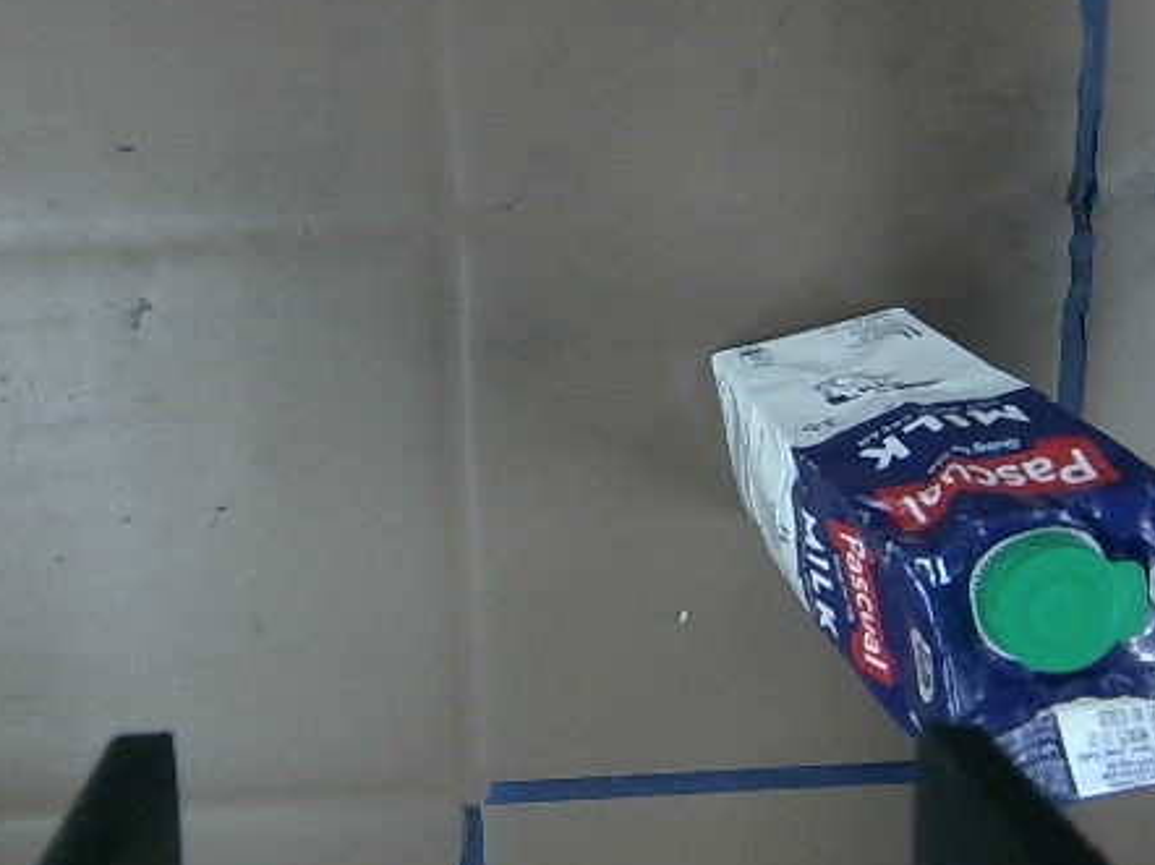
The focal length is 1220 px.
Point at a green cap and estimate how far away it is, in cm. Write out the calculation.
Position in the image: (1057, 604)
Edges: (981, 562), (1127, 639)
Apparent size = √((1127 − 981)² + (639 − 562)²) = 165 px
True size ≈ 3.6 cm
Distance from the camera = focal length × true size ÷ apparent size = 1220 × 3.6 ÷ 165 = 26.6 cm
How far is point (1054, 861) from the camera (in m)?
0.113
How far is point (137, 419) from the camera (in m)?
0.466
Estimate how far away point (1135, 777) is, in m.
0.286
